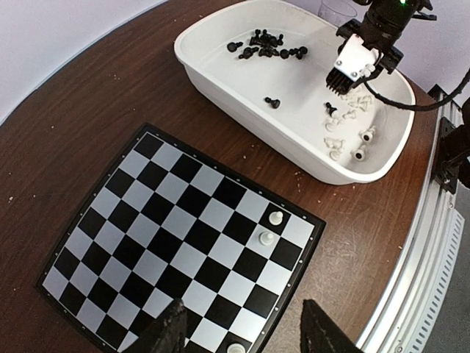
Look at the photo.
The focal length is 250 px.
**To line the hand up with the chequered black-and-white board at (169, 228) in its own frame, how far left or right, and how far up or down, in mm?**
left by 87; down by 74

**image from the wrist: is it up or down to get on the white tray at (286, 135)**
up

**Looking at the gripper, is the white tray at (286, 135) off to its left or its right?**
right

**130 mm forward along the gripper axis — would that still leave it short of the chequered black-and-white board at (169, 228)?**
yep

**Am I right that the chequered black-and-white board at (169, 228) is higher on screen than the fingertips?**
yep

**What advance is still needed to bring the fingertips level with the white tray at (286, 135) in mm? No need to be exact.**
204

